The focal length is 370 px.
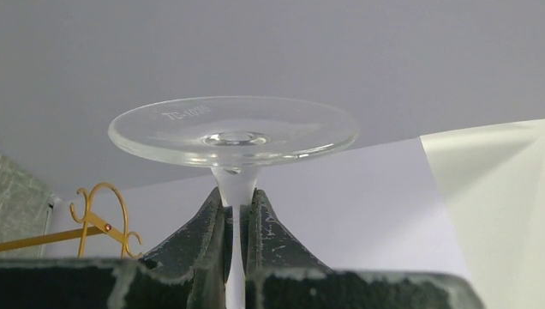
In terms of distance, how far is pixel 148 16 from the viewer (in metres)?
0.52

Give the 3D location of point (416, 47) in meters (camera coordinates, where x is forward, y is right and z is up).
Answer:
(0.635, 0.245, 0.181)

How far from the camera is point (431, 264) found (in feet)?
2.47

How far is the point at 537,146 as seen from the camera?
89.0 centimetres

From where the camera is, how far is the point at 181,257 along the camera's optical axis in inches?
3.11

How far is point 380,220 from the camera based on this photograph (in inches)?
31.48

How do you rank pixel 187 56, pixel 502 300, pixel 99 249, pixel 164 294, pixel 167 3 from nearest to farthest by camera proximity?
pixel 164 294 → pixel 167 3 → pixel 187 56 → pixel 502 300 → pixel 99 249

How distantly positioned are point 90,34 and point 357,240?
2.050ft

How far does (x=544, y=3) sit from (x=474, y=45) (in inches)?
4.30

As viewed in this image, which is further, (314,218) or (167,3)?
(314,218)

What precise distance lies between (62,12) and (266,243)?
541 mm

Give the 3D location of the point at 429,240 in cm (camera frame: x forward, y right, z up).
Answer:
(77.5, 32.4, -17.8)

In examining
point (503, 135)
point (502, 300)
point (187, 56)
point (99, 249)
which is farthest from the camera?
point (503, 135)

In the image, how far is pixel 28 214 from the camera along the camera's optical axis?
75.6cm

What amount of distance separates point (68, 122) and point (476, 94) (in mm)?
810

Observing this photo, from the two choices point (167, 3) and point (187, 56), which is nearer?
point (167, 3)

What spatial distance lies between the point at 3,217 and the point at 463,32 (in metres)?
0.89

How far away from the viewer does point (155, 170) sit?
846 mm

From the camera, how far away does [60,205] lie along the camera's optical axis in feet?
2.90

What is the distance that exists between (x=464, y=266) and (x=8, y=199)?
91.6 centimetres

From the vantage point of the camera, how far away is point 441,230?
0.78m

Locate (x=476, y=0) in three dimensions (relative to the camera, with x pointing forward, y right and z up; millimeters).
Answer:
(567, 309, 234)
